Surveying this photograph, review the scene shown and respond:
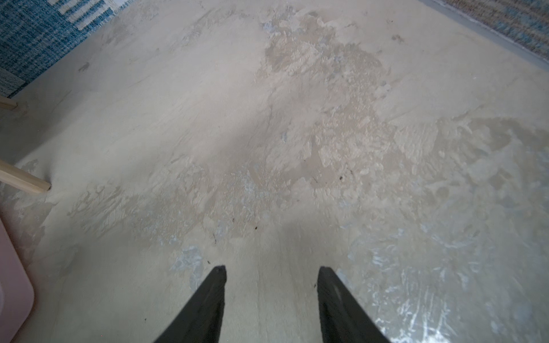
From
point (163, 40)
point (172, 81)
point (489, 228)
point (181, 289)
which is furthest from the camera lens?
point (163, 40)

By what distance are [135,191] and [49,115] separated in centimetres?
23.8

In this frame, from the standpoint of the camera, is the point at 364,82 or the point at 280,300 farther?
the point at 364,82

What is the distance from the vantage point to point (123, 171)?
0.220 m

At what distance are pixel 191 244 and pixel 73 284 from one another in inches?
5.29

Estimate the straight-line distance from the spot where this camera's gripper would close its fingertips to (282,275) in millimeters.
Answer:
57

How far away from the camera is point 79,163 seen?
244 millimetres

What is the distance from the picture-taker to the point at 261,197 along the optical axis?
0.169 metres

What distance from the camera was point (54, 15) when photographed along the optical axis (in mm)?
333

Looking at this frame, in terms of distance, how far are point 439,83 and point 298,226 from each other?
0.529 ft

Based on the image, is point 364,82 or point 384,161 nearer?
point 384,161

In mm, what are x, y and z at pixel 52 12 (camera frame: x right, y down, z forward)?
(-376, -252, 329)

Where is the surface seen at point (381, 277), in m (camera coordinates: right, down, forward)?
(0.075, 0.068, 0.131)

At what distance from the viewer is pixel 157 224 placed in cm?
18.8

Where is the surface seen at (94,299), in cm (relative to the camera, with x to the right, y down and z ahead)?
(-16.7, 11.3, 18.0)

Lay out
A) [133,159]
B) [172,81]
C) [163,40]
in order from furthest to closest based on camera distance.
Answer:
1. [163,40]
2. [172,81]
3. [133,159]

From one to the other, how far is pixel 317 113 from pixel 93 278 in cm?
26.3

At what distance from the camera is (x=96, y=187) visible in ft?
0.733

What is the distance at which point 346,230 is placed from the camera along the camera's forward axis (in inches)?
5.70

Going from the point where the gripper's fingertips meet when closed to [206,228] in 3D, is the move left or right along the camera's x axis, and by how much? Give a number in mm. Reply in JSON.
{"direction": "left", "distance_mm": 59}

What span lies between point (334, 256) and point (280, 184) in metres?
0.067

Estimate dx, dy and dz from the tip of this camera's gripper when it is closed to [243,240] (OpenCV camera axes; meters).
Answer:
(-0.025, 0.005, 0.067)

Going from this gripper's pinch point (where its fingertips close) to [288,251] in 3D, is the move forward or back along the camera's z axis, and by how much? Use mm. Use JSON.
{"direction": "forward", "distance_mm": 55}

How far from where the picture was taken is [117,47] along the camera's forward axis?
306 mm

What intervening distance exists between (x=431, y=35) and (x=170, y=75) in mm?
288

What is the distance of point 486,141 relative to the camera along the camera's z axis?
139mm

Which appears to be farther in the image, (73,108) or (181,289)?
(73,108)
